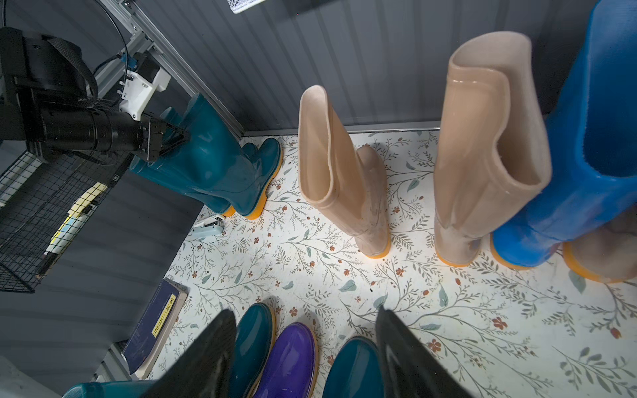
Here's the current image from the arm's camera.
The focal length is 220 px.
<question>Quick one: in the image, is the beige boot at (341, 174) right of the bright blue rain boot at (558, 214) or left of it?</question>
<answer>Left.</answer>
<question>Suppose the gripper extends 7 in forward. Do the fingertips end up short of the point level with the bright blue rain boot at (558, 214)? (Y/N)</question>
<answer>N.</answer>
